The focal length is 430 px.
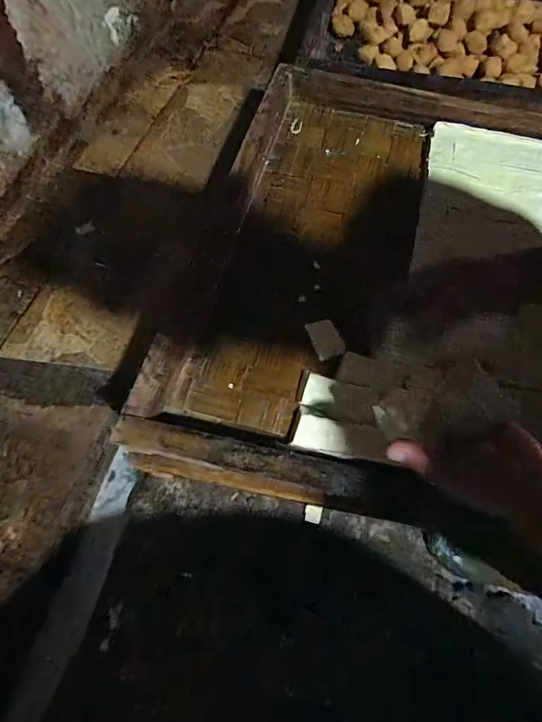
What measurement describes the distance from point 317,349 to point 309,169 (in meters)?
0.30

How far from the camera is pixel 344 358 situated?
0.49m

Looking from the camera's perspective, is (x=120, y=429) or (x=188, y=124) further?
(x=188, y=124)

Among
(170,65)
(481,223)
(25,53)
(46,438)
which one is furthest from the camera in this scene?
(46,438)

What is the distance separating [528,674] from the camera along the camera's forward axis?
3.284ft

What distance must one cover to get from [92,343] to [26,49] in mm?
438

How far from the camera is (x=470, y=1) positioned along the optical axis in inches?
23.28

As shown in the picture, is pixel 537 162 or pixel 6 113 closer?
pixel 537 162

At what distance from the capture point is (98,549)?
1.27 metres

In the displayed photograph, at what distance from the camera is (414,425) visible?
0.39m

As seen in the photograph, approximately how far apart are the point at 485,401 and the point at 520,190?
372mm

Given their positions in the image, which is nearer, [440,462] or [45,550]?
[440,462]

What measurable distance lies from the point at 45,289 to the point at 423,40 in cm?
74.3

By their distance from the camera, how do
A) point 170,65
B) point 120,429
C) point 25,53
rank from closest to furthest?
point 120,429, point 25,53, point 170,65

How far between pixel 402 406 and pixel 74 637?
3.527ft

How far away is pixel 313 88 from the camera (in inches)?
24.59

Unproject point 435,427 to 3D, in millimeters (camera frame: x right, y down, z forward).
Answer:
(152, 53, 385)

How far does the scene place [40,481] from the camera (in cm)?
99.0

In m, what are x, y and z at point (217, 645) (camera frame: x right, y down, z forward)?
(-0.082, 0.569, 1.114)

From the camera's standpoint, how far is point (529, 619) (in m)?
0.92

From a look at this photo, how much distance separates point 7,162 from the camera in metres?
0.65

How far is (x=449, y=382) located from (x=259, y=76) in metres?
0.74

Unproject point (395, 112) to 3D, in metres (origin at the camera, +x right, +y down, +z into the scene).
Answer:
(0.206, -0.409, 0.609)
